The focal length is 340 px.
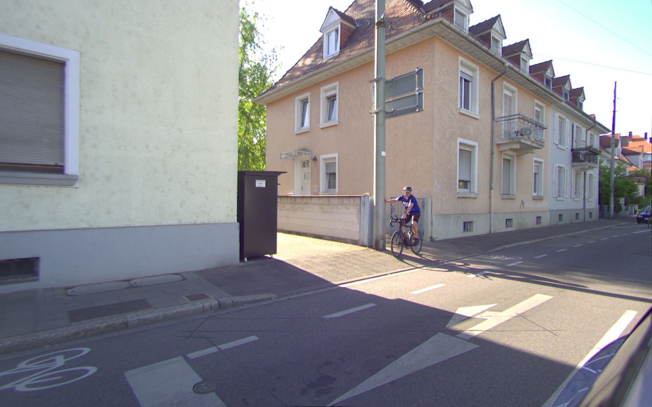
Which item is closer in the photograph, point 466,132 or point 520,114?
point 466,132

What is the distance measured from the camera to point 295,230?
41.7ft

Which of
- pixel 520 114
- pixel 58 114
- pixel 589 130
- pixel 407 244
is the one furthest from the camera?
pixel 589 130

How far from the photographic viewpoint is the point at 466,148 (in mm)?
13927

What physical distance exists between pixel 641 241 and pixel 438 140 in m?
9.07

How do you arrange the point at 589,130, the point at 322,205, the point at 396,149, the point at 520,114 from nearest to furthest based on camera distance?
the point at 322,205
the point at 396,149
the point at 520,114
the point at 589,130

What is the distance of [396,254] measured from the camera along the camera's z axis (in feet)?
28.7

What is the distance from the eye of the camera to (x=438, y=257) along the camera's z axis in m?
9.08

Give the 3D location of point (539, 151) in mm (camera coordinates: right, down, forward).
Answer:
(12257, -2585, 18938)

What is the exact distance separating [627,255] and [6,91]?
14378mm

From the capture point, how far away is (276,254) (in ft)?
27.0

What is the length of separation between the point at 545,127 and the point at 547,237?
348 inches

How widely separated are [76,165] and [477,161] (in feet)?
45.2

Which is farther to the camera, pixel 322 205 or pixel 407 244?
pixel 322 205

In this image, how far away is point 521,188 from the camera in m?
17.3

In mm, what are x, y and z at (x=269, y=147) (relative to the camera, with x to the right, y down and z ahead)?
(-3207, -3099, 20720)

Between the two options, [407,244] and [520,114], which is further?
[520,114]

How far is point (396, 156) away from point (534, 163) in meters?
10.0

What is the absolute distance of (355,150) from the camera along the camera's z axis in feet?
49.5

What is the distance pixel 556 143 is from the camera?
2084 cm

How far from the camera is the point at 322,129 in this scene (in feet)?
55.4

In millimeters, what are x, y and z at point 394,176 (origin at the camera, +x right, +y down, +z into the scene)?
(2899, -888, 13477)

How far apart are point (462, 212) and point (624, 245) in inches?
217
